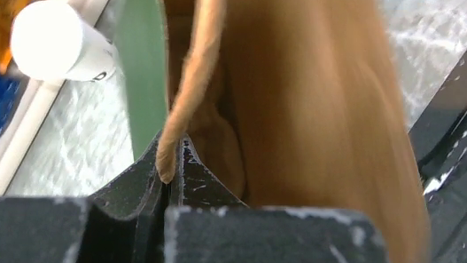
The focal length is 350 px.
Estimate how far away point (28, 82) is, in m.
0.50
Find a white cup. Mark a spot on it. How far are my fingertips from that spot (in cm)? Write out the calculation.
Where the fingertips would meet: pixel (175, 138), depth ≈ 14.9 cm
White cup: pixel (55, 46), depth ≈ 37.2 cm
Ahead = object depth − fingertip depth = 37.2 − 14.9 = 22.3 cm
Right of the fingertips ≈ -13.8 cm
Down from the fingertips ≈ -7.2 cm
Distance = √(ahead² + right² + down²) = √(22.3² + (-13.8)² + (-7.2)²) = 27.2 cm
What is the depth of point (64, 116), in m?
0.50
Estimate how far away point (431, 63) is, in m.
0.36
